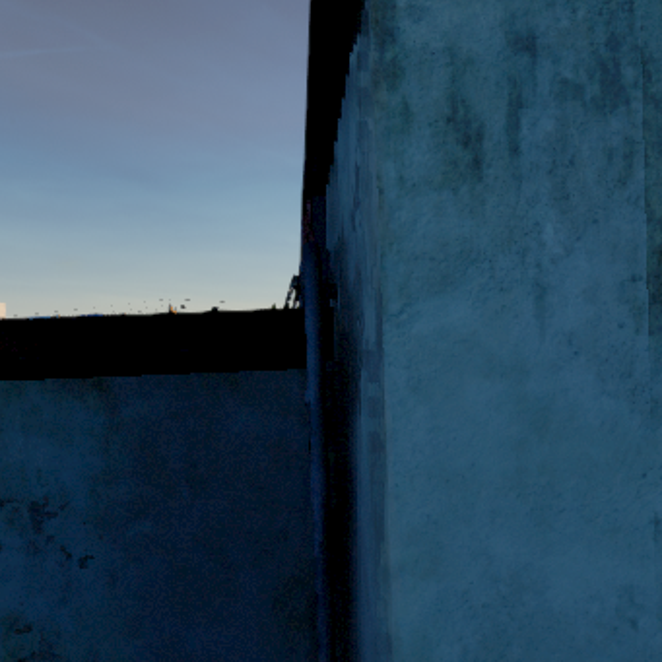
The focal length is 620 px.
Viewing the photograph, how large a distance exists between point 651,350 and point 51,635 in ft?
8.82

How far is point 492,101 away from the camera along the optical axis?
1193mm

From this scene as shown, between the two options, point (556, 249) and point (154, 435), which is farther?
point (154, 435)

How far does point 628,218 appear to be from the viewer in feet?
3.93

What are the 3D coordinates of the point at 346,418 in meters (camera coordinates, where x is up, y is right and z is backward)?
(-0.31, 0.05, -2.12)

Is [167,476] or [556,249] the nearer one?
[556,249]

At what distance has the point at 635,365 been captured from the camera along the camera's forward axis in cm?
119

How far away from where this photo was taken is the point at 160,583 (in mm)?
2669

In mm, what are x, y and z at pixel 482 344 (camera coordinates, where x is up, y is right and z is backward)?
(-29, 281, -1173)

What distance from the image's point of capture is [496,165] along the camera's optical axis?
1.19 m

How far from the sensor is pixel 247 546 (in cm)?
270

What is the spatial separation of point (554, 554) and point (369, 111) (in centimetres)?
92

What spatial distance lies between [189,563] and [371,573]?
4.82 ft

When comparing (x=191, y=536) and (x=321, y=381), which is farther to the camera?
(x=191, y=536)

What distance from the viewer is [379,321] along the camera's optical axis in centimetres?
120

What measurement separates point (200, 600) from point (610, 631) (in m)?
1.98

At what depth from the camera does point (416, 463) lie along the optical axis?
116 cm

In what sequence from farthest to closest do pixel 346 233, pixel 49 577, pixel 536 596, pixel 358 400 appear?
pixel 49 577 → pixel 346 233 → pixel 358 400 → pixel 536 596

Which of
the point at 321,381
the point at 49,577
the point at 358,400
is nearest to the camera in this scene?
the point at 358,400

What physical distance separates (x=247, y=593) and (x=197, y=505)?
0.45m

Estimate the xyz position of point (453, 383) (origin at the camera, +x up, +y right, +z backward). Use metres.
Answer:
(-0.10, 0.23, -1.17)

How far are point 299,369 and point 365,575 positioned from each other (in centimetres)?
123

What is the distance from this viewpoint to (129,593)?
8.73 feet
